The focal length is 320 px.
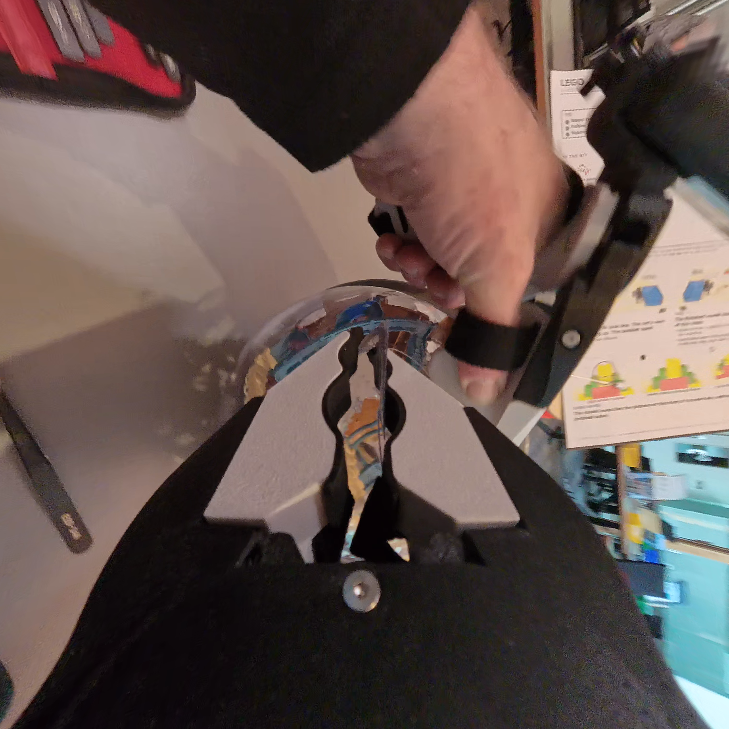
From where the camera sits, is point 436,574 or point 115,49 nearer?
point 436,574

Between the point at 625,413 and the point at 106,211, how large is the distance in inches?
21.59

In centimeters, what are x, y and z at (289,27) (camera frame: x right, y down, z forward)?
(-1.9, -8.3, 8.0)

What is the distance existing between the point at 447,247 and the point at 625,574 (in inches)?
124.19

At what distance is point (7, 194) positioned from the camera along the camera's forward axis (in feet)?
0.578

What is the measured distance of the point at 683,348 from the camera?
1.290 feet

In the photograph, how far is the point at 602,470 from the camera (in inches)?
195.14

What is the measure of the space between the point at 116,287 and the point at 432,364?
8.20 inches

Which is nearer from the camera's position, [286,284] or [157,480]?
[157,480]

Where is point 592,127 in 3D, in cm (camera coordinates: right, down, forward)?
(9.5, -9.9, 13.5)

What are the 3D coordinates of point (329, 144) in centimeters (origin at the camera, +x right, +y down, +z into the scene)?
(-1.1, -7.0, 10.3)

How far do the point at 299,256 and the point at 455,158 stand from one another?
9.18 inches

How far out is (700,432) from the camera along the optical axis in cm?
39.8

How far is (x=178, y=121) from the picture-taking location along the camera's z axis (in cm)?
23.9

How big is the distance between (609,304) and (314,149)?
11.9cm

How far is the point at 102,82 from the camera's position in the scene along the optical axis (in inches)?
7.88

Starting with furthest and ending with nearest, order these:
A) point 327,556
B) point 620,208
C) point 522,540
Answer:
point 327,556
point 620,208
point 522,540

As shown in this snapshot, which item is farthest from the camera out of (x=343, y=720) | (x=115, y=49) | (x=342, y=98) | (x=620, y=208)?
(x=115, y=49)

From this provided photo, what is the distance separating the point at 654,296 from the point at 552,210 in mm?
373

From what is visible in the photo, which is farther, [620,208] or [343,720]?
[620,208]

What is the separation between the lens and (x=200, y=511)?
0.064 metres

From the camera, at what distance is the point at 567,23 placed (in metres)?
1.689

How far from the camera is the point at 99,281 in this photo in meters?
0.204
